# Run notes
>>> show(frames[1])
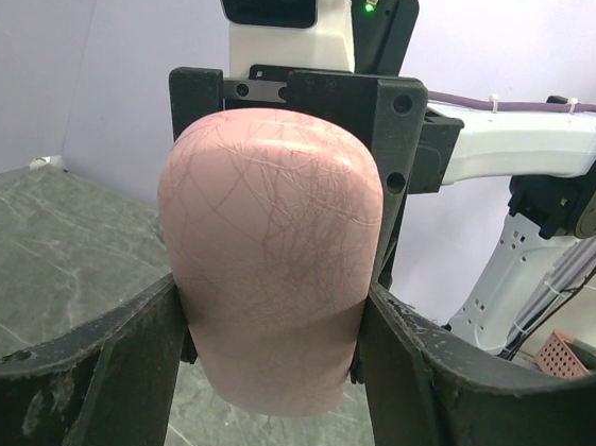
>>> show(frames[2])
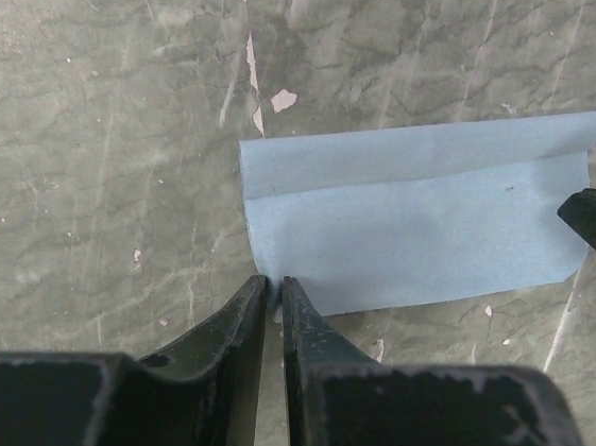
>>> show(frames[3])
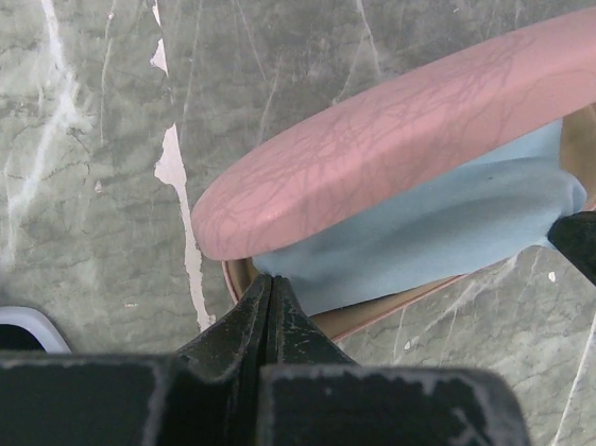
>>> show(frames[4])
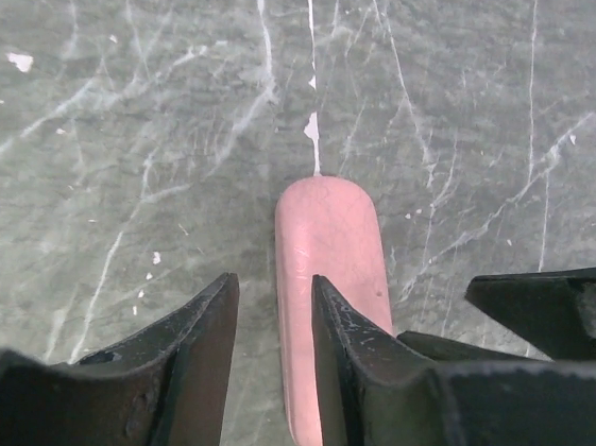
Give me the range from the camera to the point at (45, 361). 7.9 inches
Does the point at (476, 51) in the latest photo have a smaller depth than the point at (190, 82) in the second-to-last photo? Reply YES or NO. NO
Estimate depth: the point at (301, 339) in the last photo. 8.8 inches
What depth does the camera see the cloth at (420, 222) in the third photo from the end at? 6.2 inches
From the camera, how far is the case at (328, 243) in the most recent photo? 9.3 inches
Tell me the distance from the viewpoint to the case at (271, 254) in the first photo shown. 4.3 inches
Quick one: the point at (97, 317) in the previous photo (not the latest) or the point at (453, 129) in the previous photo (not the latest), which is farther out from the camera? The point at (97, 317) in the previous photo (not the latest)
